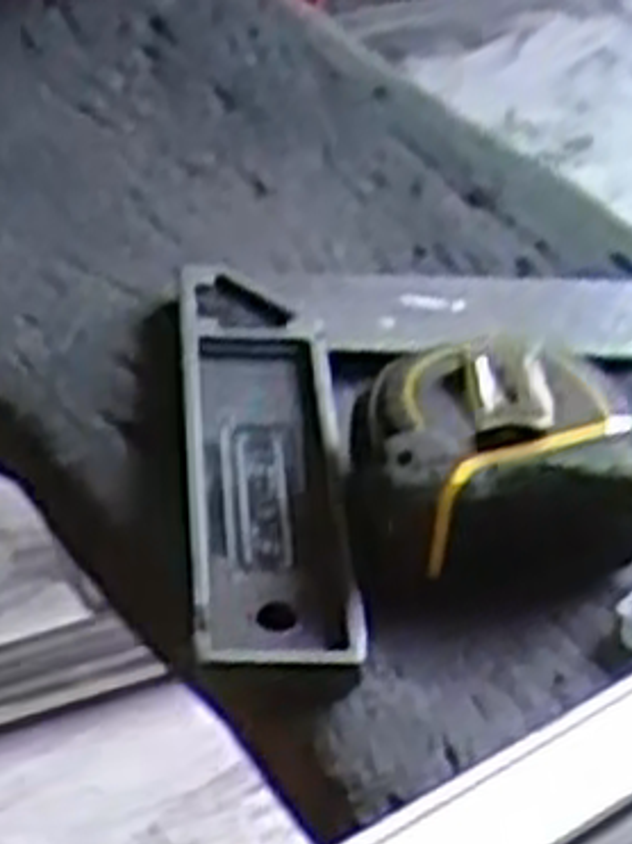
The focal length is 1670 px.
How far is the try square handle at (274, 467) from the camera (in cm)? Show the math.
Edges: (263, 285), (281, 669)
Actual size ≈ 11.4 cm
Size in the image = √((281 − 263)² + (669 − 285)²) = 384 px
Distance = focal length × actual size / size in the image = 1670 × 11.4 / 384 = 49.6 cm
